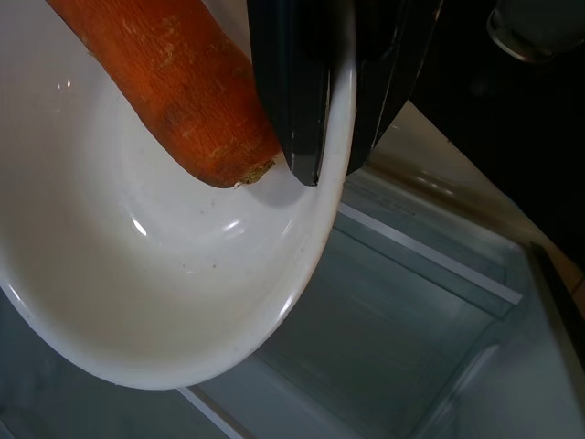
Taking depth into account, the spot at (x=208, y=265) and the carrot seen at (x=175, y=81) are 2.7 in apart.
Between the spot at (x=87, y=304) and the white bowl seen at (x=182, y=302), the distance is 1.3 in.
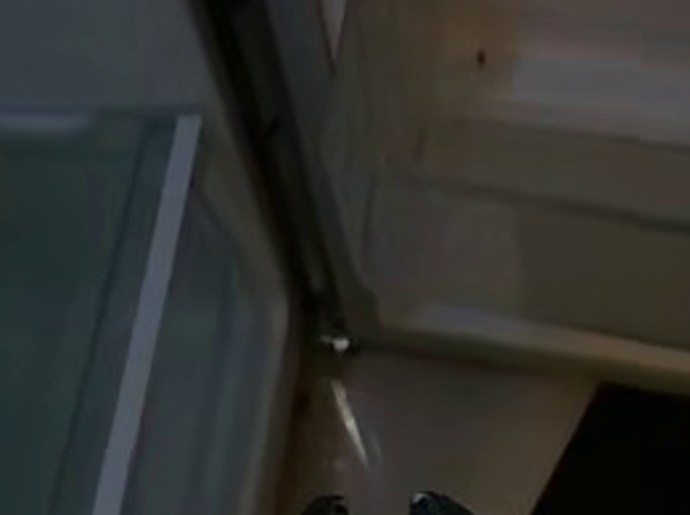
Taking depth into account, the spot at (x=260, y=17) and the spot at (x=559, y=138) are 5.2 in apart.
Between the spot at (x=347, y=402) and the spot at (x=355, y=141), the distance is 12.8 in.
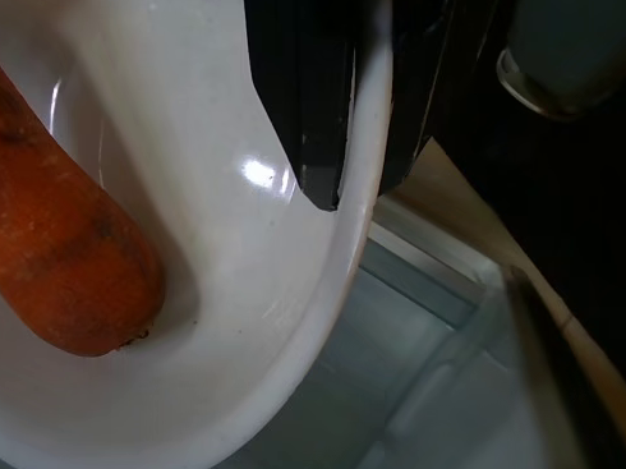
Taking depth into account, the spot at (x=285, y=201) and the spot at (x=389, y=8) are 2.5 in apart.
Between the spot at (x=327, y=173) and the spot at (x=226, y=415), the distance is 1.9 in.
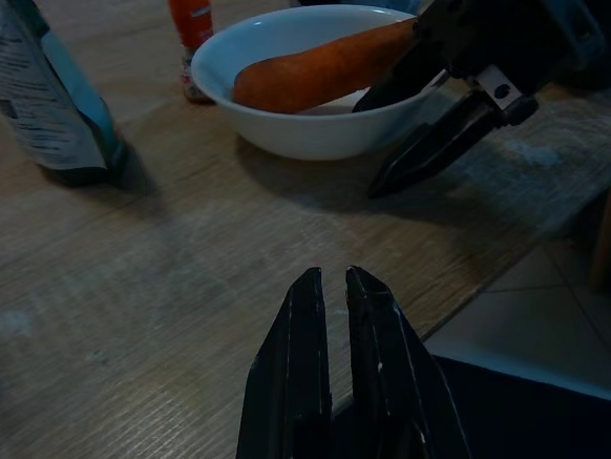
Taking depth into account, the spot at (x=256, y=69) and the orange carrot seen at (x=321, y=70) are 1.5 in apart.
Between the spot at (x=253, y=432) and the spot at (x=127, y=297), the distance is 6.1 in.
